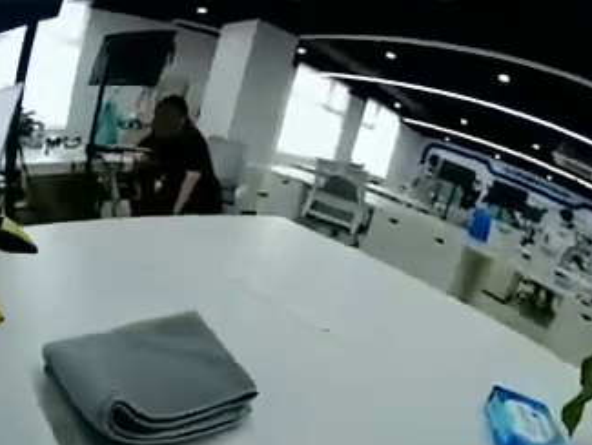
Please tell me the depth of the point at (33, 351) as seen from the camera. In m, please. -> It's 0.354m away.
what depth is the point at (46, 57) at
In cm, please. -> Roughly 297.9cm from the viewpoint.
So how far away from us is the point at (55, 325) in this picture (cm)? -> The camera is 41.7cm from the point at (55, 325).
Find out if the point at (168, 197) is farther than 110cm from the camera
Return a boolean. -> True
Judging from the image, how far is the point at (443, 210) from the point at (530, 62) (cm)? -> 261.9cm or so.
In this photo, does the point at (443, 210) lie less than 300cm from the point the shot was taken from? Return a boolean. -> False
